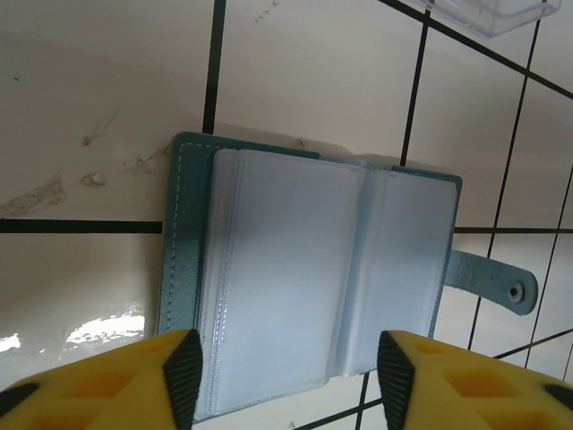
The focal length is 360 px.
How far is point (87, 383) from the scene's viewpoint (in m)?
0.068

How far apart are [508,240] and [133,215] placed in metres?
0.244

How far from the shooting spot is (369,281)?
0.157 m

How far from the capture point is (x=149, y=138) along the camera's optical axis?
0.362 ft

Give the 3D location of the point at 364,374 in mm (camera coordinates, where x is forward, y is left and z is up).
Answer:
(188, -43, -84)

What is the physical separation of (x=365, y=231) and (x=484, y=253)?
0.421ft

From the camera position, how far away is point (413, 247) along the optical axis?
17.1 centimetres

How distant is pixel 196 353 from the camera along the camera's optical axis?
91mm

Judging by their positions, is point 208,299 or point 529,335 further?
point 529,335

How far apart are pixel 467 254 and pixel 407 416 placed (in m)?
0.148

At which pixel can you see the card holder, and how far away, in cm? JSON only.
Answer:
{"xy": [304, 279], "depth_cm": 13.5}

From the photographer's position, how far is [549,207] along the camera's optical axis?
26.9cm

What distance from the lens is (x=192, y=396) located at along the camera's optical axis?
89mm

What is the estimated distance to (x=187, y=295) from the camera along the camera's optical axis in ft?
0.383

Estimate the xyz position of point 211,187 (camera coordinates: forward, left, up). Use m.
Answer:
(0.113, 0.023, 0.009)

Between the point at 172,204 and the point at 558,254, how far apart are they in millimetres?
325

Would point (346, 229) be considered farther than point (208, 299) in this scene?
Yes

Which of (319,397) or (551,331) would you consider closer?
(319,397)
